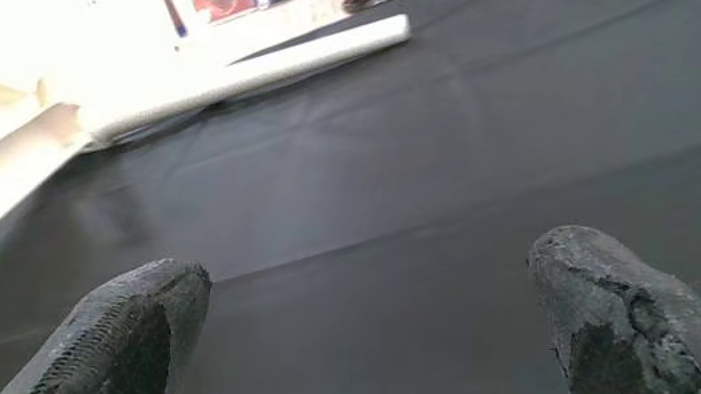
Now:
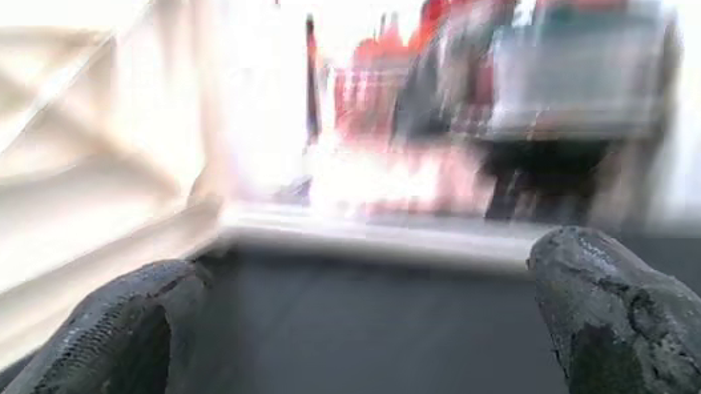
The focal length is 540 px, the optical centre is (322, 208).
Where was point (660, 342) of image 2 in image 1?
on the gripper
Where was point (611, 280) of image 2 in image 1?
on the gripper
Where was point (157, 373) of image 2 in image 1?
on the gripper
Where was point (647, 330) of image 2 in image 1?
on the gripper
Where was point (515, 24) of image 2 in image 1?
out of view
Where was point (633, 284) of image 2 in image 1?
on the gripper
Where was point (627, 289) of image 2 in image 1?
on the gripper
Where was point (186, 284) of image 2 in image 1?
on the gripper
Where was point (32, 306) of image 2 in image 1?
out of view
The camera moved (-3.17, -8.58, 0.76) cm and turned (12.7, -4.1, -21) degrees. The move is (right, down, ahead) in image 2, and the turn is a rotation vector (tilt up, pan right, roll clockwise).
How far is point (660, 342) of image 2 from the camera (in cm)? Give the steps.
Same point in image 1: it moves with the camera, so can't triangulate
Depth ≈ 6.5 cm
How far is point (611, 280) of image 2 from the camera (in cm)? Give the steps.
Same point in image 1: it moves with the camera, so can't triangulate
Depth ≈ 7.6 cm
